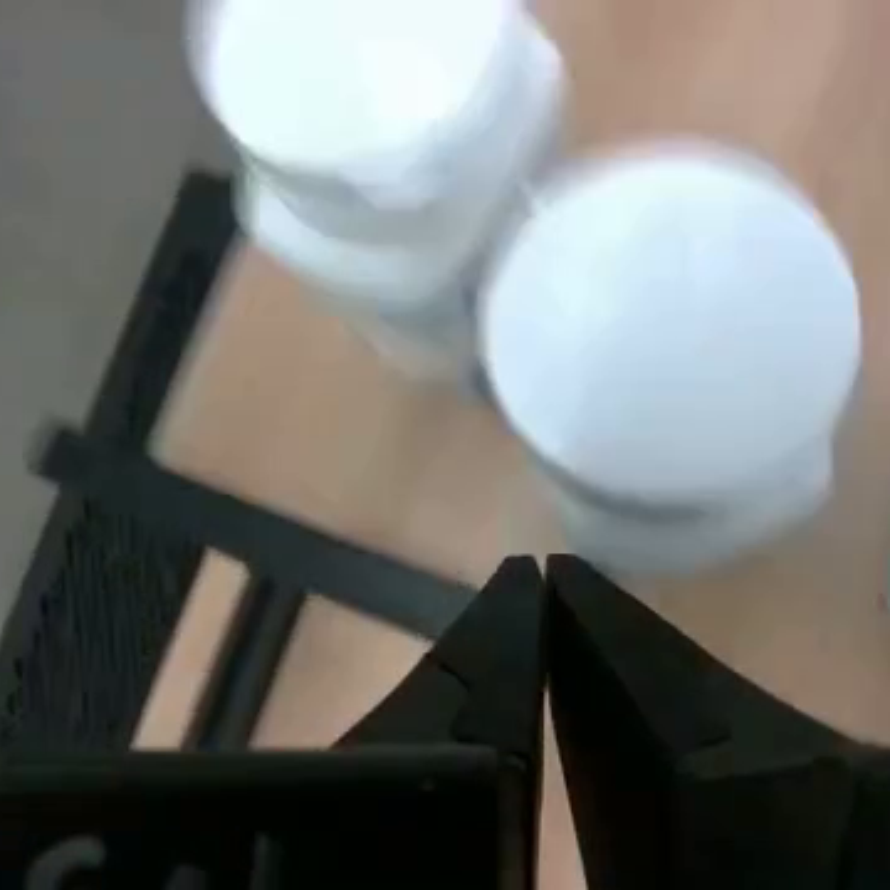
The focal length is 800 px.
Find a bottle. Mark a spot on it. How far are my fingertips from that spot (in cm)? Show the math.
Where the fingertips would meet: pixel (539, 594), depth ≈ 11.0 cm
Bottle: pixel (668, 297), depth ≈ 8.7 cm
Forward = object depth − fingertip depth = 8.7 − 11.0 = -2.3 cm
Right of the fingertips ≈ 1.2 cm
Down from the fingertips ≈ -3.6 cm
Straight-line distance = √(forward² + right² + down²) = √((-2.3)² + 1.2² + (-3.6)²) = 4.4 cm
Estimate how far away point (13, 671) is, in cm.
59.0
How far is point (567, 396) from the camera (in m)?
0.090
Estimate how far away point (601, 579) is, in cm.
9.6
